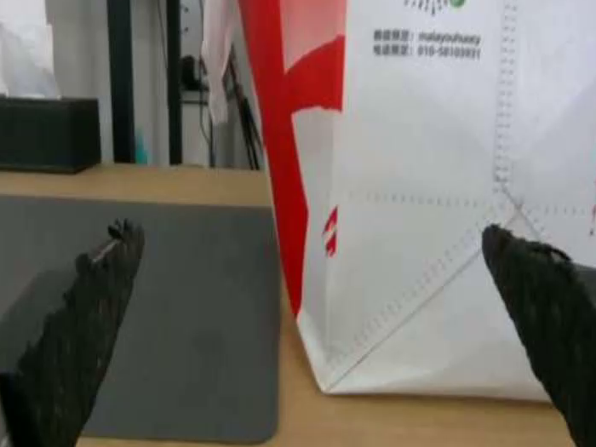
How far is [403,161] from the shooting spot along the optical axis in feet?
0.78

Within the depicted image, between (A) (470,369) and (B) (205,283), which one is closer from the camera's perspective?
(A) (470,369)

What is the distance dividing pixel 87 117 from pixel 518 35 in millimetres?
759

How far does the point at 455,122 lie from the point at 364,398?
134 mm

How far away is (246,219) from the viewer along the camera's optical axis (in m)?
0.56

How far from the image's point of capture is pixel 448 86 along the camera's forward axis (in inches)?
9.17

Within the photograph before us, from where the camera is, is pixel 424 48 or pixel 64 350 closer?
pixel 64 350

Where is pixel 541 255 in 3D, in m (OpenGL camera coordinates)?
(0.061, -0.006, -0.106)

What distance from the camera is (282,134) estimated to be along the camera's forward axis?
27.6 cm

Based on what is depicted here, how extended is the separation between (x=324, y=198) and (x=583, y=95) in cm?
14.5

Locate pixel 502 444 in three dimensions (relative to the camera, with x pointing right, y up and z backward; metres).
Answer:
(0.112, -0.092, -0.230)

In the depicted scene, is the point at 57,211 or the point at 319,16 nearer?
the point at 319,16

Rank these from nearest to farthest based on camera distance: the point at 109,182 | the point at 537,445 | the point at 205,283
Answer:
the point at 537,445
the point at 205,283
the point at 109,182

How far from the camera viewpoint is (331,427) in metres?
0.23

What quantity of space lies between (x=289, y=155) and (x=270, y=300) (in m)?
0.12

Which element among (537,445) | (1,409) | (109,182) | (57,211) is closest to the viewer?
(1,409)

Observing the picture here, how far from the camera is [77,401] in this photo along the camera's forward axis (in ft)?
0.29

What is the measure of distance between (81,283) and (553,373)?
0.11 meters

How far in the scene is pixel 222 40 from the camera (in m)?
0.34

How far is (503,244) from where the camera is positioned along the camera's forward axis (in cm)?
12.0

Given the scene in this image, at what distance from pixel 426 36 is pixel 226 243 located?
0.30 metres

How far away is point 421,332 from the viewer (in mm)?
247

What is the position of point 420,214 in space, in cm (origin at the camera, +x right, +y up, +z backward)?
(6.9, 0.4, -24.0)
